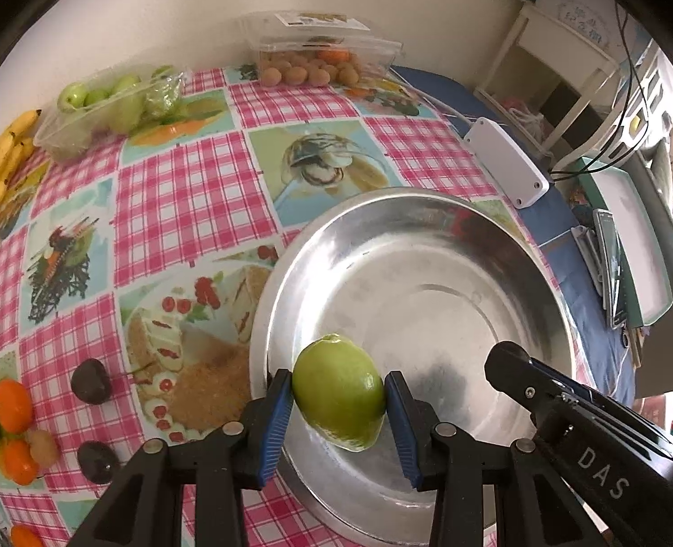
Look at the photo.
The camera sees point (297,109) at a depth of 247 mm.
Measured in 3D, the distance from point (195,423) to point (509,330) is 230 mm.
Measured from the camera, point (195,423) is 120 mm away.
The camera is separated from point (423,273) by 188 mm.
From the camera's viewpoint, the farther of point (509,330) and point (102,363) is point (509,330).
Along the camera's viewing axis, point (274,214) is 188 mm out.
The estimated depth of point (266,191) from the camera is 195 mm.
